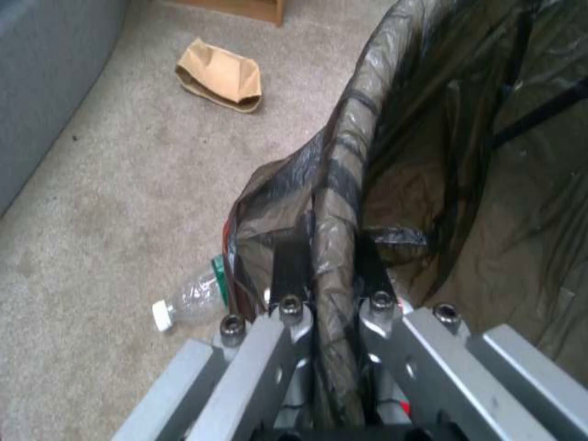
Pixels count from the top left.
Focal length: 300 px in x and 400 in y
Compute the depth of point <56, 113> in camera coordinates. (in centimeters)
56.7 centimeters

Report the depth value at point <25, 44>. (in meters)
0.485 meters

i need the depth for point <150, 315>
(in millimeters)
465 millimeters

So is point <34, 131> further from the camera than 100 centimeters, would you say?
no

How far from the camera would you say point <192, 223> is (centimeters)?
54.7 centimeters

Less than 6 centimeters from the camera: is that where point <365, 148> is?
no

